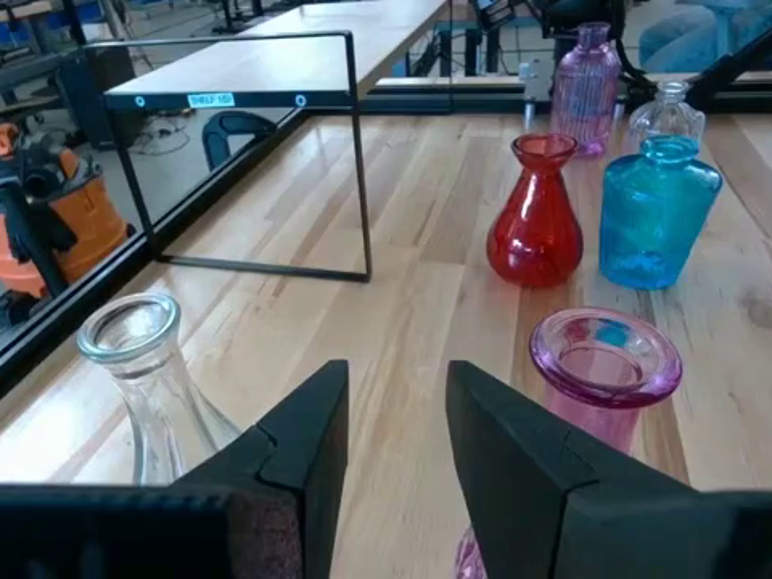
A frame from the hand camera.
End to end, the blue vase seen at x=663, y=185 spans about 105 mm.
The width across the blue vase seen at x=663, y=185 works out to 68 mm.
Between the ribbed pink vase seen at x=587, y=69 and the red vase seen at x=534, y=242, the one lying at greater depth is the ribbed pink vase.
